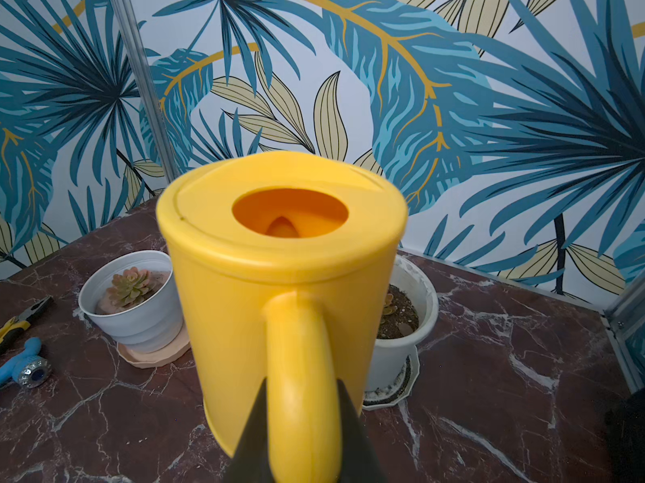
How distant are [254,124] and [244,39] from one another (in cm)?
17.0

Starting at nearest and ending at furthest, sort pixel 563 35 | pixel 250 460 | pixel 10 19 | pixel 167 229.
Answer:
pixel 250 460, pixel 167 229, pixel 563 35, pixel 10 19

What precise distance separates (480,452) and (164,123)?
1.023 meters

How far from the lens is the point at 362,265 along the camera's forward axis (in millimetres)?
80

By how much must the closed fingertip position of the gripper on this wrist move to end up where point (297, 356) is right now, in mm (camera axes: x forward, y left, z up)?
(-35, 0, 25)

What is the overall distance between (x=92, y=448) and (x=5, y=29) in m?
0.736

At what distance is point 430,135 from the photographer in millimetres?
555

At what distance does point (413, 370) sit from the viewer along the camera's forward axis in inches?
17.29

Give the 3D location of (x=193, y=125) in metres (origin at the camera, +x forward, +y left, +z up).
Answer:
(0.772, 0.382, 0.319)

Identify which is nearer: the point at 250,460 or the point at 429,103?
the point at 250,460

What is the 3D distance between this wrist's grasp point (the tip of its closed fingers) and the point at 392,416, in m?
0.363

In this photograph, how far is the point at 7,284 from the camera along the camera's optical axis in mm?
523

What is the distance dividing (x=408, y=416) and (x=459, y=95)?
50.3cm

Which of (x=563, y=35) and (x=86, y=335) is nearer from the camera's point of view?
(x=563, y=35)

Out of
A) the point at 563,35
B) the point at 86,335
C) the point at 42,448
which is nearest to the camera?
the point at 42,448

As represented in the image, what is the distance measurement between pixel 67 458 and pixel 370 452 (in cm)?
48.2

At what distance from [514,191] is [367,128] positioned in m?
0.310

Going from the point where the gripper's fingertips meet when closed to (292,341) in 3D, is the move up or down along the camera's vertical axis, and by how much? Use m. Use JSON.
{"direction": "up", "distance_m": 0.028}

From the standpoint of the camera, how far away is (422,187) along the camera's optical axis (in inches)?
24.11

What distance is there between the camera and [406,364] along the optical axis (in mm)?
447

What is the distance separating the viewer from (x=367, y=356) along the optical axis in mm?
111

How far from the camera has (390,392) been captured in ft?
1.357

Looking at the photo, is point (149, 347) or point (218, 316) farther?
point (149, 347)

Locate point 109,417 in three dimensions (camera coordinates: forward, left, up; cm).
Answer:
(36.3, 30.0, -23.1)

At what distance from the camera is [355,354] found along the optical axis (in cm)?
10.2

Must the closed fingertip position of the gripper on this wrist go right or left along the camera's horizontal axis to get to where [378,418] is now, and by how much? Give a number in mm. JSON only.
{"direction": "right", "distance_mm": 82}

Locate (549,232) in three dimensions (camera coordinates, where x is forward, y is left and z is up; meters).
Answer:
(0.563, -0.440, 0.017)
